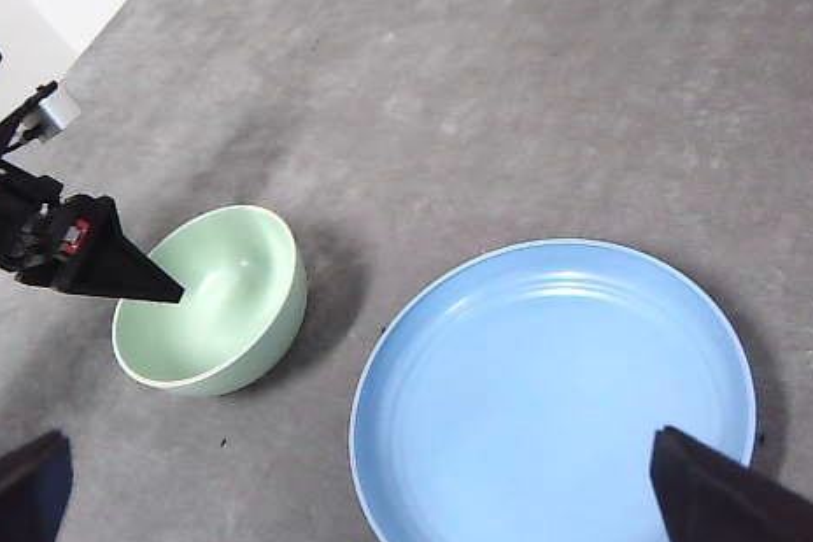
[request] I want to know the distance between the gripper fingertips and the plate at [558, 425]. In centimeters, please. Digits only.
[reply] 30.0
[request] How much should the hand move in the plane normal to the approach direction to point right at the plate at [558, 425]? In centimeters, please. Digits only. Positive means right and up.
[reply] 10.0, -15.0
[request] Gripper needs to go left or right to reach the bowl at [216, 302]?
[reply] left
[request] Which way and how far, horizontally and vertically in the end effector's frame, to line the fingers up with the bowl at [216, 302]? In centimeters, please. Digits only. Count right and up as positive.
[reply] -10.0, -15.0
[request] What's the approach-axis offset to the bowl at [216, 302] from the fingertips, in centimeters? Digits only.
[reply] 39.6
